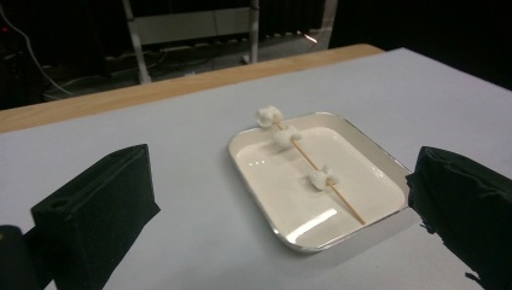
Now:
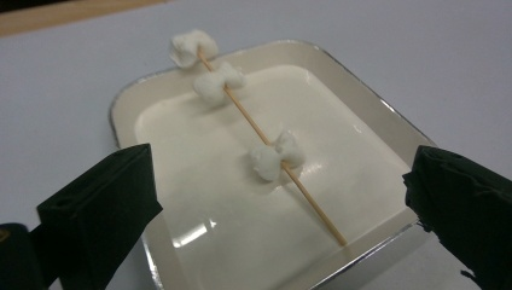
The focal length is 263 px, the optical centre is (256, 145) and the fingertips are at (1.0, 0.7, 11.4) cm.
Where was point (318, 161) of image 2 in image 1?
[346, 183]
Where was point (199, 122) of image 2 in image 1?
[273, 159]
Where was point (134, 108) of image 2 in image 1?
[236, 148]
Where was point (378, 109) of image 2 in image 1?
[381, 156]
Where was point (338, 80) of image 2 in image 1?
[355, 137]
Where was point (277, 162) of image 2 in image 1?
[324, 180]
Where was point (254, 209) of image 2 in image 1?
[312, 205]
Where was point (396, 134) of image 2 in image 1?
[393, 170]
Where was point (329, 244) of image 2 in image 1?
[355, 223]
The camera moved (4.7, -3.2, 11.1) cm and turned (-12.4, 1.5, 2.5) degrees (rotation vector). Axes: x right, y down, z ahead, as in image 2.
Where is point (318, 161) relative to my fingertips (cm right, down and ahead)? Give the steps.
In image 1: (346, 183)
Lens distortion: small
Corrected for the turn = (346, 183) rotated by (12.4, -1.5, -2.5) degrees = (338, 122)
Disparity in y = 122 - 161 = -39 px
Pixels from centre = 122 - 145 = -23 px
Depth = (focal length * move down - pixels from centre * move ahead) / disparity = (263 * (-3.2) - (-23) * 11.1) / (-39) = (-841.6 - (-255.3)) / (-39) = -586.3 / (-39) = 15.0 cm
Right of the camera = (x - centre x) * depth / focal length = (318 - 256) * 15.0 / 263 = 3.5 cm
Down from the camera = (y - centre y) * depth / focal length = (161 - 145) * 15.0 / 263 = 0.9 cm
From the fingertips = (right, down, depth) - fingertips = (3.5, 0.9, 15.0) - (1.0, 0.7, 11.4) = (2.5, 0.2, 3.6) cm
Between the fingers? no
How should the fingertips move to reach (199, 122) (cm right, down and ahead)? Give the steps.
In image 1: (273, 159)
Lens distortion: small
Corrected for the turn = (273, 159) rotated by (12.4, -1.5, -2.5) degrees = (266, 101)
Disparity in x = 266 - 199 = 67 px
Pixels from centre = 266 - 256 = 10 px
Depth = (focal length * move right - pixels from centre * move ahead) / disparity = (263 * 4.7 - 10 * 11.1) / 67 = (1236.1 - 111) / 67 = 1125.1 / 67 = 16.8 cm
Right of the camera = (x - centre x) * depth / focal length = (199 - 256) * 16.8 / 263 = -3.6 cm
Down from the camera = (y - centre y) * depth / focal length = (122 - 145) * 16.8 / 263 = -1.5 cm
From the fingertips = (right, down, depth) - fingertips = (-3.6, -1.5, 16.8) - (1.0, 0.7, 11.4) = (-4.6, -2.2, 5.4) cm
Between the fingers? no
